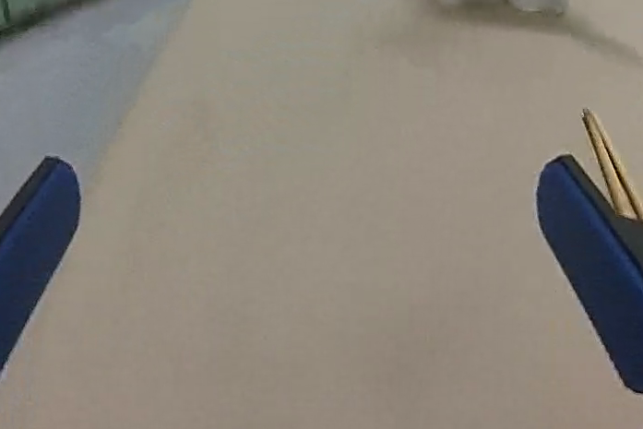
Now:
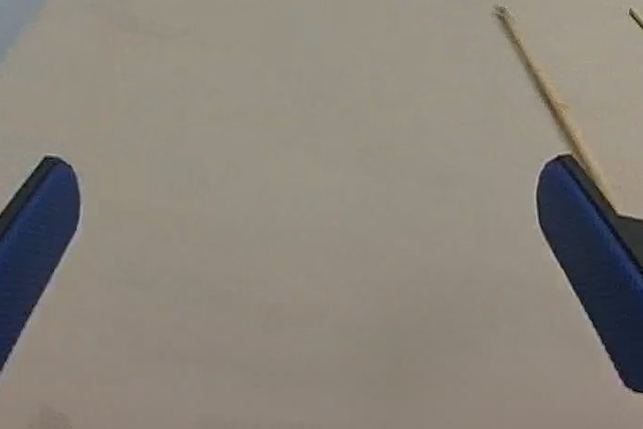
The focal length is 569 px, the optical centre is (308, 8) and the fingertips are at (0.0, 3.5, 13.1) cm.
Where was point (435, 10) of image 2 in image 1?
[495, 114]
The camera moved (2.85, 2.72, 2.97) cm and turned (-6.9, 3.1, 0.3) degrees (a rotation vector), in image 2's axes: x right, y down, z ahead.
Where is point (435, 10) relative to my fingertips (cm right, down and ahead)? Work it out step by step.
Match in image 1: (495, 114)
Lens distortion: too large to triangulate
Depth: about 35.7 cm
Right of the camera = (x - centre x) * depth / focal length = (435 - 308) * 35.7 / 569 = 8.0 cm
Down from the camera = (y - centre y) * depth / focal length = (10 - 8) * 35.7 / 569 = 0.1 cm
From the fingertips = (right, down, depth) - fingertips = (8.0, 0.1, 35.7) - (0.0, 3.5, 13.1) = (8.0, -3.4, 22.6) cm
Between the fingers? no
